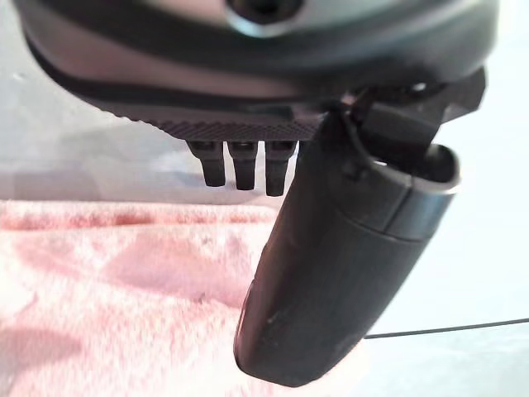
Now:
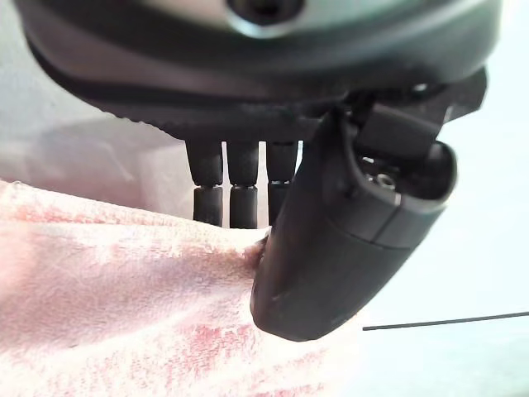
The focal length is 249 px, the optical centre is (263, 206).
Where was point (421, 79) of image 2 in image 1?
on the gripper
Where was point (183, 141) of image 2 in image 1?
on the gripper
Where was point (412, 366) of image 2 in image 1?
[417, 323]
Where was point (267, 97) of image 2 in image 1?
on the gripper
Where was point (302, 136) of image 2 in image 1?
on the gripper
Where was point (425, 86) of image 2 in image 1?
on the gripper
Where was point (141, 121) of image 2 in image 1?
on the gripper
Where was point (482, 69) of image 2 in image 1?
on the gripper
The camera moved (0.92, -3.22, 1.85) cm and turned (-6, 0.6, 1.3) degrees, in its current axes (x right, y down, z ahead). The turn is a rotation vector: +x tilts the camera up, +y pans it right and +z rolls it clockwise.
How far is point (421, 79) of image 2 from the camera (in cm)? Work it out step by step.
Same point in image 1: it moves with the camera, so can't triangulate
Depth by eye ≈ 4.9 cm
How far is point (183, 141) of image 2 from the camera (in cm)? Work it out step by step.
Same point in image 1: it moves with the camera, so can't triangulate
Depth by eye ≈ 5.1 cm
